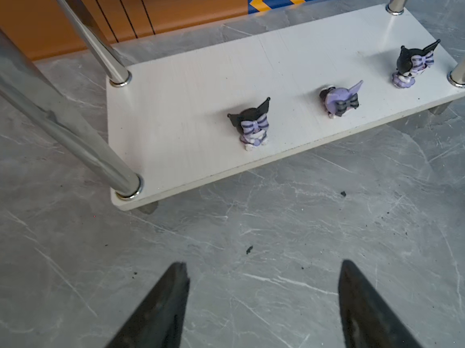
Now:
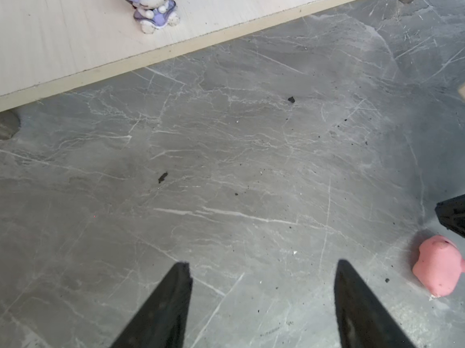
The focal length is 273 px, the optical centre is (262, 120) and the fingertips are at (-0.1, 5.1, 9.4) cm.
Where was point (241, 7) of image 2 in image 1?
[308, 130]
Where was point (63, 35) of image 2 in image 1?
[198, 151]
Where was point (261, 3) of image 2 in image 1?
[322, 127]
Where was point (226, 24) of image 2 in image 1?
[298, 143]
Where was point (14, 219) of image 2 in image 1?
[153, 272]
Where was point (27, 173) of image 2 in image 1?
[161, 239]
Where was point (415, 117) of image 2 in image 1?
[449, 214]
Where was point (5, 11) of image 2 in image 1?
[165, 136]
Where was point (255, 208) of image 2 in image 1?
[317, 281]
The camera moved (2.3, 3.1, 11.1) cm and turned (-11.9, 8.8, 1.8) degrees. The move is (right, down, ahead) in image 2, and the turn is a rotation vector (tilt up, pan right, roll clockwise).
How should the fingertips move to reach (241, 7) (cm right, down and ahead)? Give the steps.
Same point in image 1: (308, 130)
Lens distortion: small, but non-square pixels can throw off triangulation
Estimated depth ≈ 23.8 cm
Right of the camera ≈ -1.8 cm
Down from the camera ≈ -9.2 cm
Offset = (right, down, depth) - fingertips = (-1.8, -9.2, 23.8) - (-0.1, 5.1, 9.4) = (-1.7, -14.3, 14.4) cm
Is that point where the fingertips would close? no
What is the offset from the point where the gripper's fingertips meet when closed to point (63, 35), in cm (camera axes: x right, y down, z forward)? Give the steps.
Same point in image 1: (198, 151)
Lens distortion: small
Without the rotation = (198, 151) rotated by (11.9, -8.8, -1.8) degrees = (152, 97)
Shift in x = 152 - 63 = 89 px
Pixels from centre = 152 - 262 = -110 px
Depth = (focal length · move right - pixels from centre · move ahead) / shift = (273 · 2.3 - (-110) · 11.1) / 89 = (627.9 - (-1221)) / 89 = 1848.9 / 89 = 20.8 cm
Right of the camera ≈ -15.1 cm
Down from the camera ≈ -6.1 cm
Offset = (right, down, depth) - fingertips = (-15.1, -6.1, 20.8) - (-0.1, 5.1, 9.4) = (-15.0, -11.2, 11.4) cm
Is that point where the fingertips would close? no
